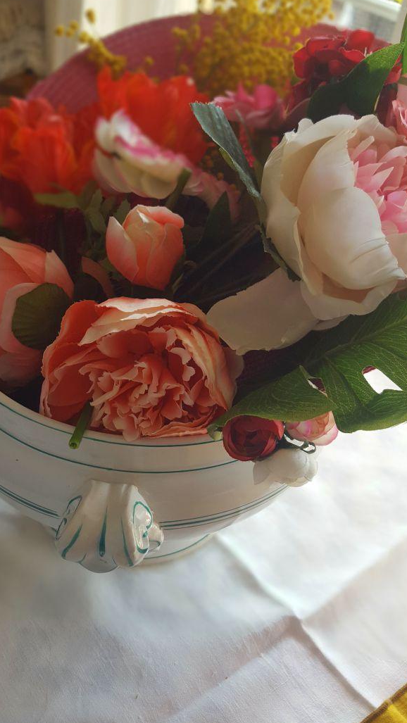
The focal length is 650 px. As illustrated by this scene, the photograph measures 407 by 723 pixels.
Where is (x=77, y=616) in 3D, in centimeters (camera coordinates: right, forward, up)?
(-7, 34, -13)

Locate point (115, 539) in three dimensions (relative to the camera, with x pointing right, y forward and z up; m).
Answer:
(-0.04, 0.26, -0.07)

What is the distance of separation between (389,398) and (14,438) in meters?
0.16

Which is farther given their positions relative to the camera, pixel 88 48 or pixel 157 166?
pixel 88 48

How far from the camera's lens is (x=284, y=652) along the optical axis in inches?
13.1

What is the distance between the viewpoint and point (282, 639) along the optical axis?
339 millimetres

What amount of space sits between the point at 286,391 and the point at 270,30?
484 millimetres

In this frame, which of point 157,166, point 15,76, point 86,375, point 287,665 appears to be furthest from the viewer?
point 15,76

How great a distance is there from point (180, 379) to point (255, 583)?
17 cm

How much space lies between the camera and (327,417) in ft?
0.88

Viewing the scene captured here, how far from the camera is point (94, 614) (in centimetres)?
34

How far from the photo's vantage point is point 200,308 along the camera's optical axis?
283 millimetres

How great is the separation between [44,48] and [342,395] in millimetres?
1244

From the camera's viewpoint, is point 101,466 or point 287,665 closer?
point 101,466

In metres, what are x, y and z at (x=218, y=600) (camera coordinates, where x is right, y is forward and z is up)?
(0.01, 0.36, -0.13)

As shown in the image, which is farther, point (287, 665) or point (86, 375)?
point (287, 665)

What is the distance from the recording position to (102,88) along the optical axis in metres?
0.55

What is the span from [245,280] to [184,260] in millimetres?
29

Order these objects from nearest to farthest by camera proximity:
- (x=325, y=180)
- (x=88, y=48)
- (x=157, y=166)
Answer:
(x=325, y=180) < (x=157, y=166) < (x=88, y=48)

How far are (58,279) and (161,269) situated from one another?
0.05 metres

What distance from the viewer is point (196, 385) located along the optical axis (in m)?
0.25

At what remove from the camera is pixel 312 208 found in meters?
0.23

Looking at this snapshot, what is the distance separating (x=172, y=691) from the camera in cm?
31
